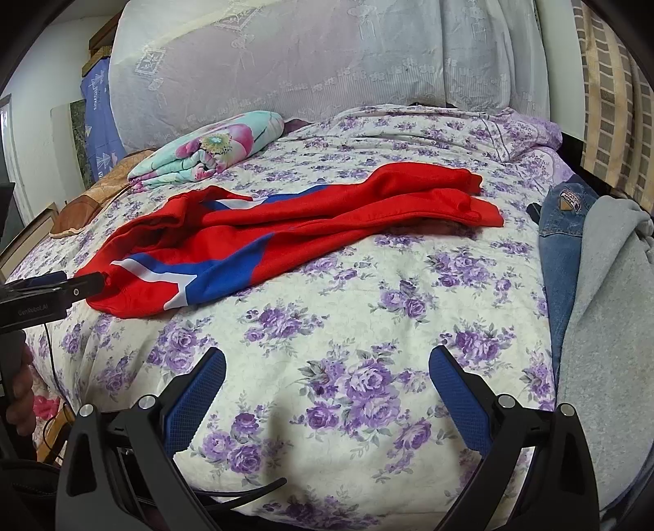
The z-distance from the camera to point (505,369) is 14 cm.
The camera sees point (393,255) at a depth of 25 cm.
Point (254,163) appears at a camera distance of 63 cm.
Between point (528,195) and point (381,98), the one closer to the camera is point (528,195).
